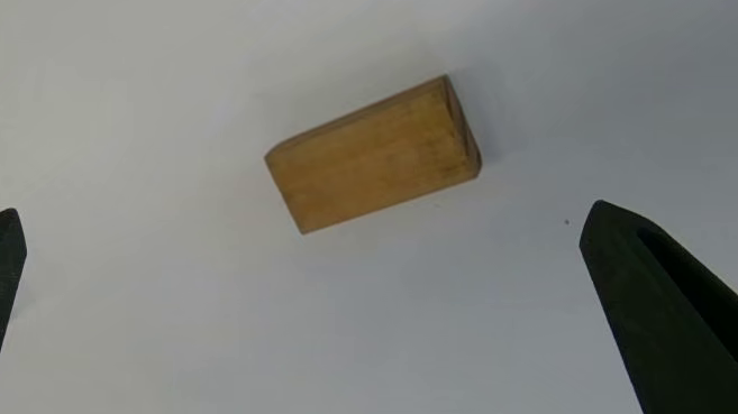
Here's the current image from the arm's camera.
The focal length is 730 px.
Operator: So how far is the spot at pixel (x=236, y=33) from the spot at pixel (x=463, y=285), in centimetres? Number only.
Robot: 14.3
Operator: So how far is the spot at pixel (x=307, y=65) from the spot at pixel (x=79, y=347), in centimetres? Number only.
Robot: 22.1
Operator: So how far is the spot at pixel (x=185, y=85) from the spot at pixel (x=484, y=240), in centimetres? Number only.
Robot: 14.4
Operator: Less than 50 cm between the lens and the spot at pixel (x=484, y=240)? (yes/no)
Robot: Yes.
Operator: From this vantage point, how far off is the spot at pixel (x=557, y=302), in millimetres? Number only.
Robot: 310
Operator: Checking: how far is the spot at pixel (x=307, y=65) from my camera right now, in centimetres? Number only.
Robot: 29.9
